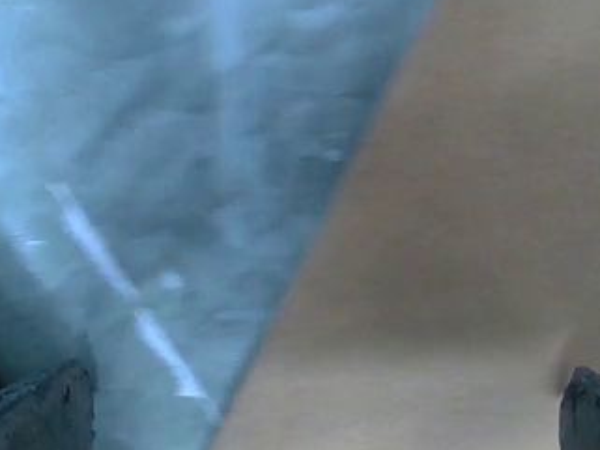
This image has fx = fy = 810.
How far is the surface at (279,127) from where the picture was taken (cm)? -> 12.9 centimetres.
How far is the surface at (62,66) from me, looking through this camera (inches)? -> 4.9 inches.
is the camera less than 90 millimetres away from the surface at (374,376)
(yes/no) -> No.
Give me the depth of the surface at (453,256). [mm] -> 138 millimetres.
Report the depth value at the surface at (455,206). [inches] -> 5.3 inches.
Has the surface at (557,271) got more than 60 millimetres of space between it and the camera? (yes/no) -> Yes.
